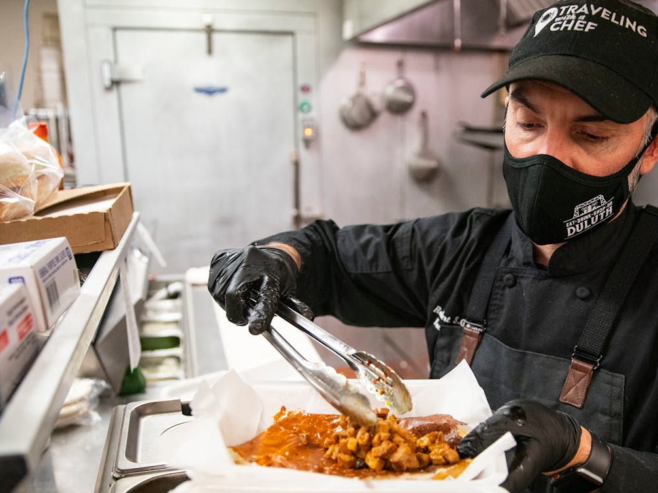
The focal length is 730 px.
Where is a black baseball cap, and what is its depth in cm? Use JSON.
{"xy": [596, 55], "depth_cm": 71.1}
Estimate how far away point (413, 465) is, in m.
0.595
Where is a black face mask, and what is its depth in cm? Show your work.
Position in the image: (562, 196)
Opposite edges: (508, 190), (627, 200)
Apparent size = sqrt((627 - 508)^2 + (200 - 190)^2) = 119 px
Real size: about 12.6 cm
Distance from the camera = focal length * real size / apparent size = 730 * 12.6 / 119 = 77.3 cm
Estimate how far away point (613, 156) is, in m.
0.754
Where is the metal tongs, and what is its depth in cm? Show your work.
Position in the image: (339, 382)
Opposite edges: (272, 327), (404, 413)
Apparent size = sqrt((404 - 272)^2 + (413 - 327)^2) = 158 px
Real size: about 14.3 cm
Distance from the camera = focal length * real size / apparent size = 730 * 14.3 / 158 = 66.1 cm
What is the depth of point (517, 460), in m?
0.598
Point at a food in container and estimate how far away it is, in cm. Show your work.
Position in the image: (359, 445)
Opposite edges: (232, 447), (469, 460)
Apparent size = sqrt((469 - 232)^2 + (460 - 447)^2) = 237 px
Real size: about 20.1 cm
Distance from the camera = focal length * real size / apparent size = 730 * 20.1 / 237 = 61.9 cm
